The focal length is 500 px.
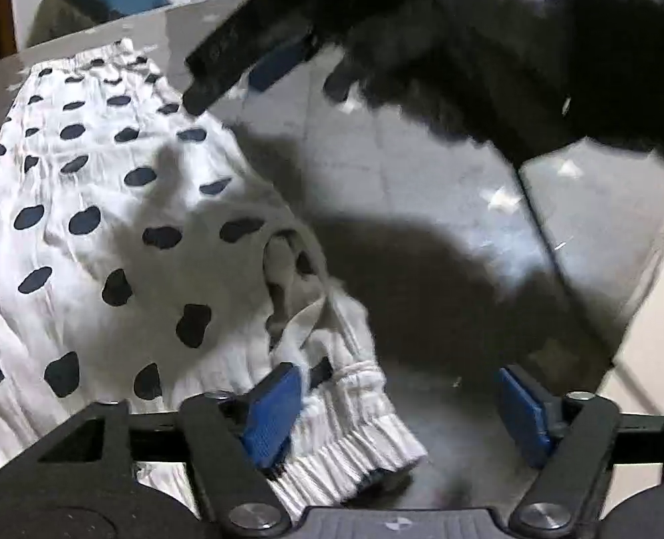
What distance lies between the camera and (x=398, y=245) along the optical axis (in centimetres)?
24.1

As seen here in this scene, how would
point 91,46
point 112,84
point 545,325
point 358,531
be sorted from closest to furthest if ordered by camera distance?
point 358,531 < point 545,325 < point 112,84 < point 91,46

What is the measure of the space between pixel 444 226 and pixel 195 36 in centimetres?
38.8

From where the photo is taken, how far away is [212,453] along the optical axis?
3.07 inches

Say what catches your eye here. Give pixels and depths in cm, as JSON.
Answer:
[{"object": "trousers", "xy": [84, 219], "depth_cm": 23.7}]

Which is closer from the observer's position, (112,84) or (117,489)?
(117,489)

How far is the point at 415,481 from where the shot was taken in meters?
0.151

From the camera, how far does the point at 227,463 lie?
0.246 feet

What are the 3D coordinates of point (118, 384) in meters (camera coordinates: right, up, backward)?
(-0.082, -0.043, -0.174)

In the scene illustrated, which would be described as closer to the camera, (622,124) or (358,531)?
(358,531)

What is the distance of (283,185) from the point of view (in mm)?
275

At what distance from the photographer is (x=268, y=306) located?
0.201 metres

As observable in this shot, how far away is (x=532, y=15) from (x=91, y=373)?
0.738ft

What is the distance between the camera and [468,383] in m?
0.184

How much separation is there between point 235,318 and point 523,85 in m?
0.154

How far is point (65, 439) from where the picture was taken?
7.7 centimetres

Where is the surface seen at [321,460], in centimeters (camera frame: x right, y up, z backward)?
(-0.4, -6.0, -14.8)

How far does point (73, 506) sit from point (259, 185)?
0.219 m
